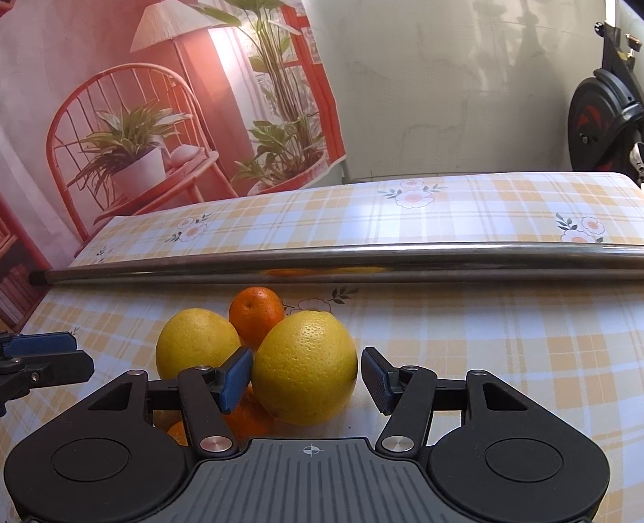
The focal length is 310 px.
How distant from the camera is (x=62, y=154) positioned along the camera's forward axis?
1.556 ft

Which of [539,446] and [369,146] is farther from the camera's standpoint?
[369,146]

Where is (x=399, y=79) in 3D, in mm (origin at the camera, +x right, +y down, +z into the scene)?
(305, -707, 1020)

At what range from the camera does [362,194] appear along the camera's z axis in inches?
13.13

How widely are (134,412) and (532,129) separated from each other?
144.7cm

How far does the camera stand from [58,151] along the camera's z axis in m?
0.464

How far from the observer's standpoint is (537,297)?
0.174 meters

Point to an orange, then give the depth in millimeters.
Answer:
(255, 314), 195 millimeters

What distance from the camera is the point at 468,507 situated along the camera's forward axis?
35mm

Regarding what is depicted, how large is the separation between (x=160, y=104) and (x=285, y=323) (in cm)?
73.9

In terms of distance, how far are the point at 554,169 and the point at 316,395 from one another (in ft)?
4.866

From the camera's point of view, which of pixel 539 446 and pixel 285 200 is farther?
pixel 285 200

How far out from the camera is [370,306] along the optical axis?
0.695ft

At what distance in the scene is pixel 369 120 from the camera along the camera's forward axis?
3.792 feet

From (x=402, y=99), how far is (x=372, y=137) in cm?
21.3

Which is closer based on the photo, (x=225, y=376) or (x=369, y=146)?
(x=225, y=376)

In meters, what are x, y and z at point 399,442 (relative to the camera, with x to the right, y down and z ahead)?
(0.017, 0.039, 0.057)

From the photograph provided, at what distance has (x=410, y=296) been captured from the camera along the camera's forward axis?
0.685 feet
